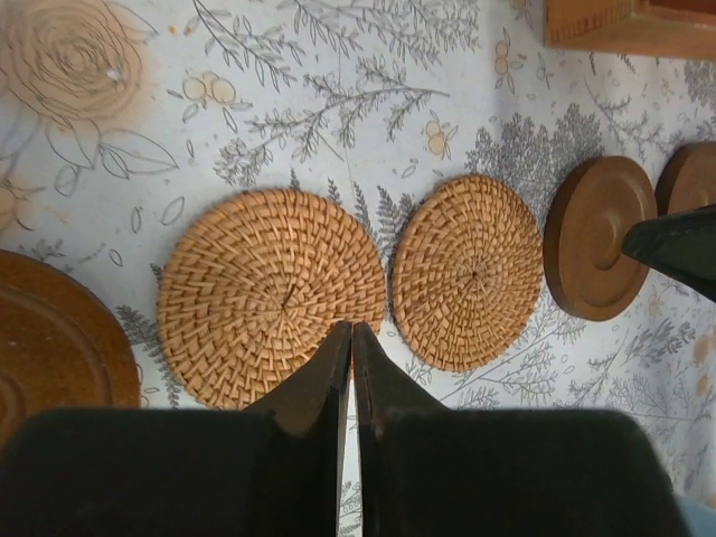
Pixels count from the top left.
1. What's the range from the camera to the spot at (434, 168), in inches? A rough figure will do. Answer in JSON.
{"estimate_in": 9}
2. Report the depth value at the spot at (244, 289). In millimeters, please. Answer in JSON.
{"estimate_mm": 174}
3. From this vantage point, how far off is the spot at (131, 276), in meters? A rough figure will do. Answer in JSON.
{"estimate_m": 0.16}
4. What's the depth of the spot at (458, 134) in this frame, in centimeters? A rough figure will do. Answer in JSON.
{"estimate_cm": 22}
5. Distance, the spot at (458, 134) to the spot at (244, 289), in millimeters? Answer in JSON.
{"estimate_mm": 133}
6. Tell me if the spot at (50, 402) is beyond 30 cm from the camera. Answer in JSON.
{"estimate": false}
